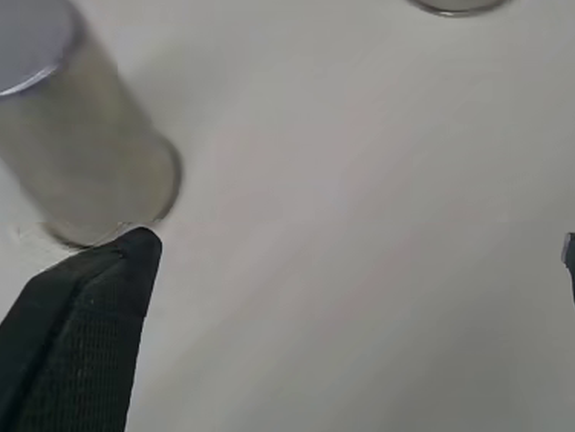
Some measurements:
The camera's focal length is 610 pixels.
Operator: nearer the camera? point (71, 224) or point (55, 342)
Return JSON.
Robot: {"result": "point (55, 342)"}
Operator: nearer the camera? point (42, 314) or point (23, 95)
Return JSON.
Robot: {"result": "point (42, 314)"}
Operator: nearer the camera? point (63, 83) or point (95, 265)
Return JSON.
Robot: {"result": "point (95, 265)"}
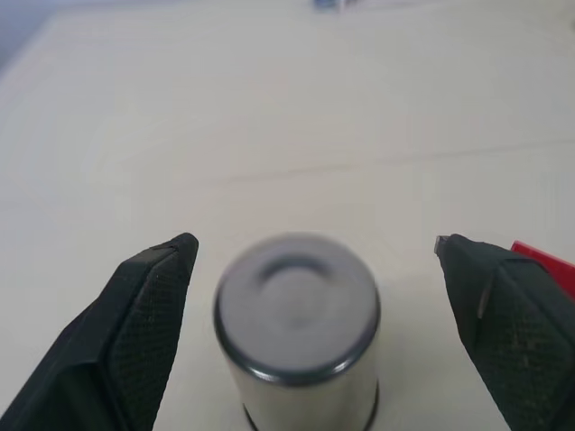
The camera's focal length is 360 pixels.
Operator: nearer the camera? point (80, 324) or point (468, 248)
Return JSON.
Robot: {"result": "point (80, 324)"}
